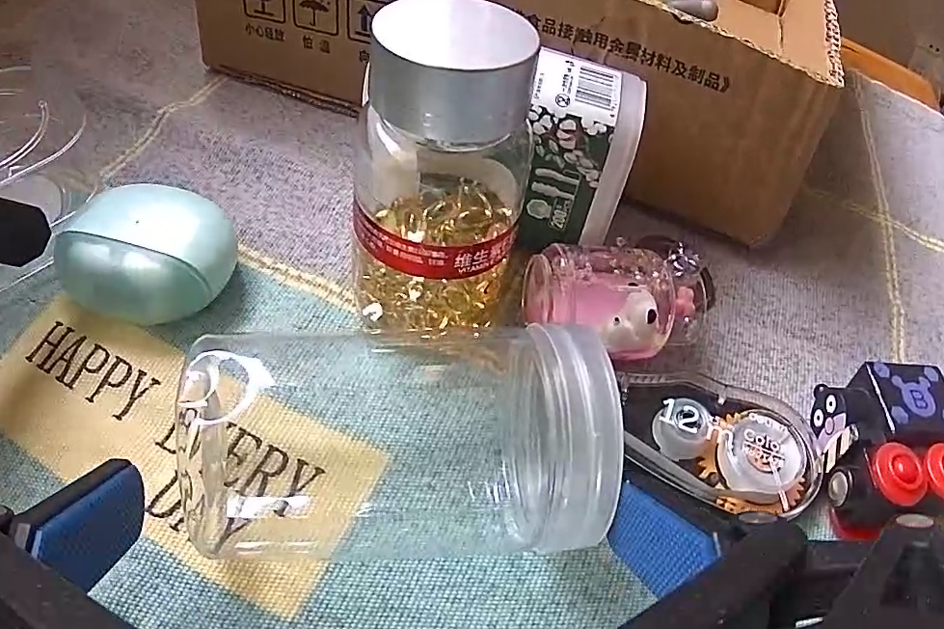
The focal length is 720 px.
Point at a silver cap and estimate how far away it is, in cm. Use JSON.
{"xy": [451, 71], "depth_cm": 14.5}
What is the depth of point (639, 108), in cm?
19.5
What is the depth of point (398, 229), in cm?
17.9
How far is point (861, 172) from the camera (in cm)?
29.0
